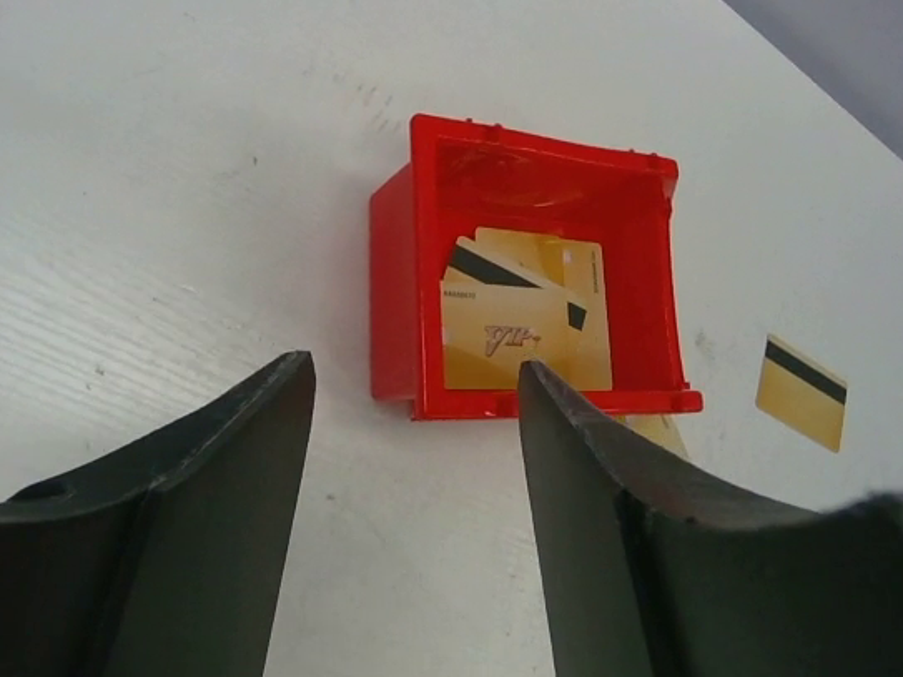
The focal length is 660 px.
For the fingertips to be even with the red plastic bin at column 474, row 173, the arm must advance 5.9in.
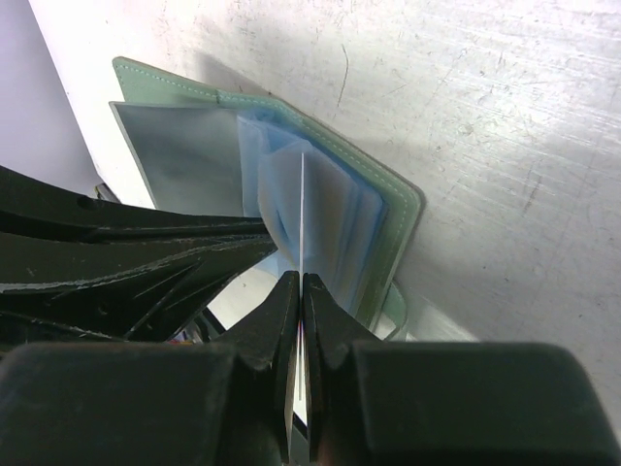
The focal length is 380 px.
For the fingertips to be even with the grey-green folding card holder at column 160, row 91, the arm must advance 3.3in.
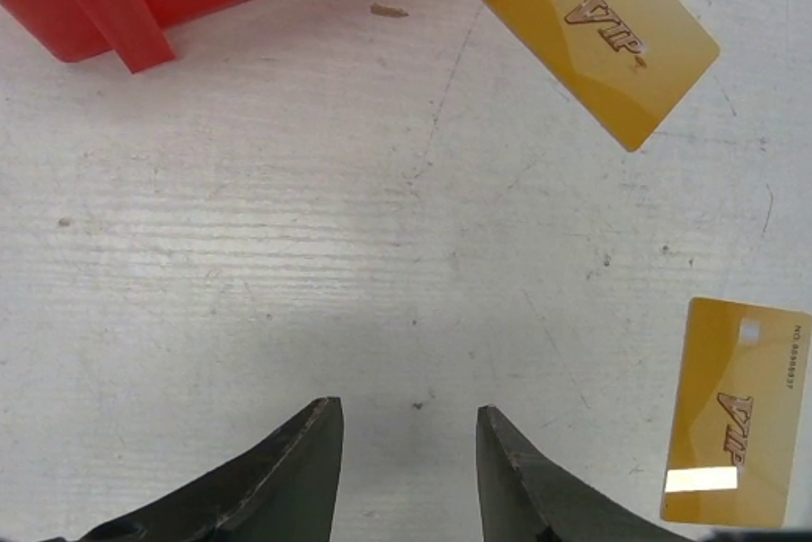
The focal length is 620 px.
For the fingertips to be even with the gold credit card at column 746, row 351, the arm must advance 2.6in.
